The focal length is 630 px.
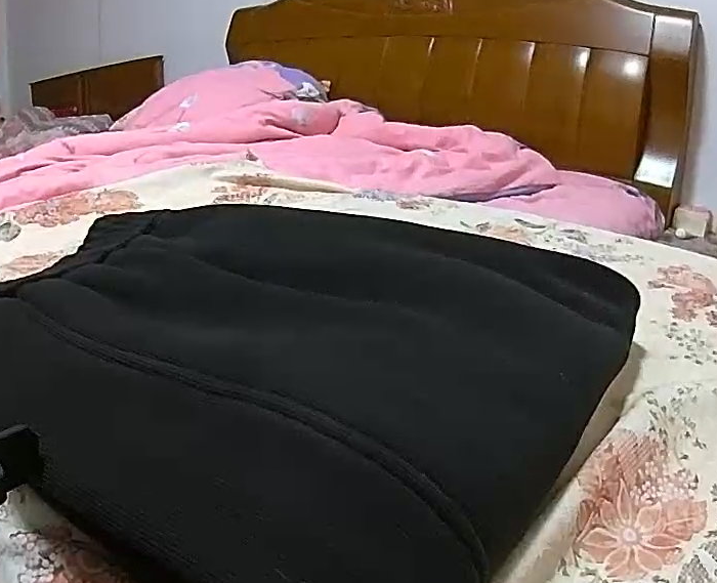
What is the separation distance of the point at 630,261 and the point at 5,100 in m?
4.702

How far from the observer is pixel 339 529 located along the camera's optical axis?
0.145 metres

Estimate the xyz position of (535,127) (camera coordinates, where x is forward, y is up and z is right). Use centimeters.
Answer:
(178.8, 50.2, 51.2)

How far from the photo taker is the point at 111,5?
3077 millimetres

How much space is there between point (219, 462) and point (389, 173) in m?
1.127

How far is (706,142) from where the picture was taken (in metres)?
1.655

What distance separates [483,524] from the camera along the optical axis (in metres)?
0.164

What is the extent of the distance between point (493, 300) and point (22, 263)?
44.8 cm

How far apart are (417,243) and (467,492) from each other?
0.609ft

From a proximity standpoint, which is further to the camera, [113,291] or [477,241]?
[477,241]

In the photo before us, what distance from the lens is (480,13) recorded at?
1888mm

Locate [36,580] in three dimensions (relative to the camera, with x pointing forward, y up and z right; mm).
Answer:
(189, -98, -118)

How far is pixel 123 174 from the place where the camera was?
3.856 feet

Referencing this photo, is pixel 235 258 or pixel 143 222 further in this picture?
pixel 143 222

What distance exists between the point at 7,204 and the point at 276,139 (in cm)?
75.3

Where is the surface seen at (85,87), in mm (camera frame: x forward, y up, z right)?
(3334, 1260, -1562)

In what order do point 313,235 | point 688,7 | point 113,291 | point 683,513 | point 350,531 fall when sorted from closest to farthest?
point 350,531, point 683,513, point 113,291, point 313,235, point 688,7

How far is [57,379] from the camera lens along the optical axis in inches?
8.12

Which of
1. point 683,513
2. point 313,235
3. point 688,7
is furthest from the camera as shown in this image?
point 688,7

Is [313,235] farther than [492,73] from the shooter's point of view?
No

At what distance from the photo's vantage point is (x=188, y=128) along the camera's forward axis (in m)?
1.502

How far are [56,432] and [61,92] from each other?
3957 millimetres

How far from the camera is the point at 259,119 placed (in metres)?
1.591
